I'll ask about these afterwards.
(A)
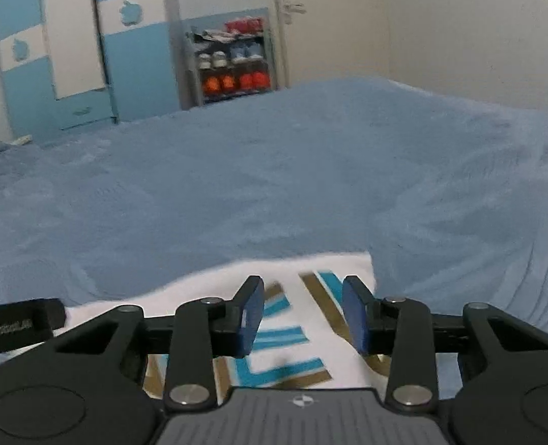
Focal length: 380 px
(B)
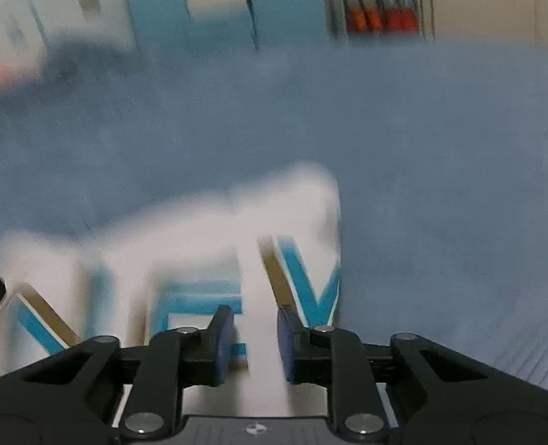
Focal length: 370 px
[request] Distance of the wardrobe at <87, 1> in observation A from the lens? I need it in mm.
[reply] 1611 mm.
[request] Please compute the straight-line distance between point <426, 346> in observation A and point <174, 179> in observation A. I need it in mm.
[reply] 530 mm.
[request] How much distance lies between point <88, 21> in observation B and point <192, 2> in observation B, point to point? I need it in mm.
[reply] 563 mm.
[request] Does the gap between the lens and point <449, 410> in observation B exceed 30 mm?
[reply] Yes.
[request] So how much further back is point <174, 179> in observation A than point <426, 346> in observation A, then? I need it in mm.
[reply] 489 mm.
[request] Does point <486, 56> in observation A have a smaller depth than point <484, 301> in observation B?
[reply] No.
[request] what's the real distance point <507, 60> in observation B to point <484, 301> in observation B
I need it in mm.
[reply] 815 mm.
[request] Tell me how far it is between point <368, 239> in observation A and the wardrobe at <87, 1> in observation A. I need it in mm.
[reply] 2073 mm.
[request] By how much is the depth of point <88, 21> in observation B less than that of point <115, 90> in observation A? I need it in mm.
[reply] 319 mm.
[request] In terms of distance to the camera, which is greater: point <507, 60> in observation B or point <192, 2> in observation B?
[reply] Point <192, 2> in observation B.
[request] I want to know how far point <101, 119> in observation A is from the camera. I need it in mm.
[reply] 1895 mm.
